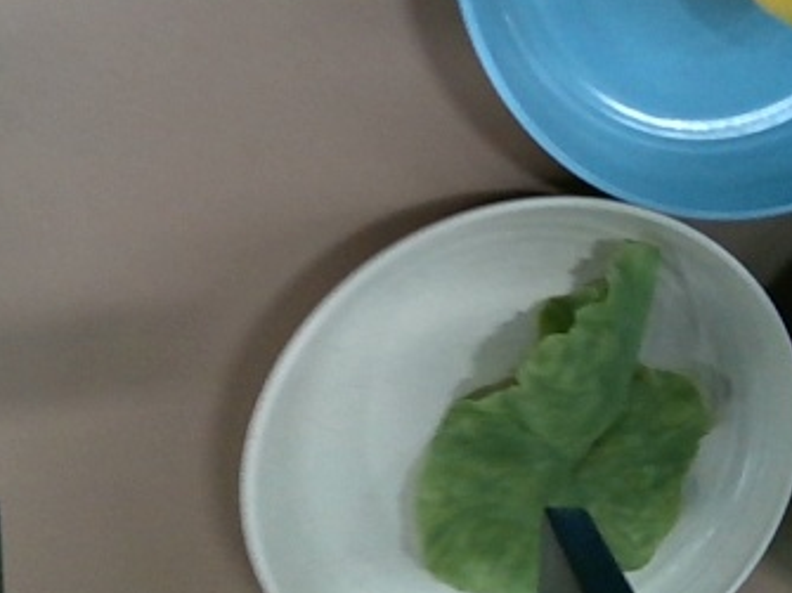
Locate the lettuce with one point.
570,428
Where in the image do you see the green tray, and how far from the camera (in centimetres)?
Green tray not found.
